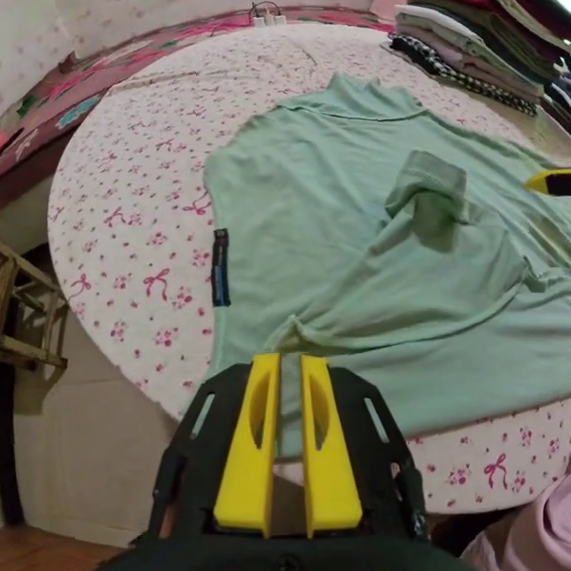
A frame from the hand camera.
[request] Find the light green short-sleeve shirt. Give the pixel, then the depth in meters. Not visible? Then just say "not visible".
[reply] [363, 277], 0.176 meters
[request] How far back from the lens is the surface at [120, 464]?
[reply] Approximately 0.659 meters
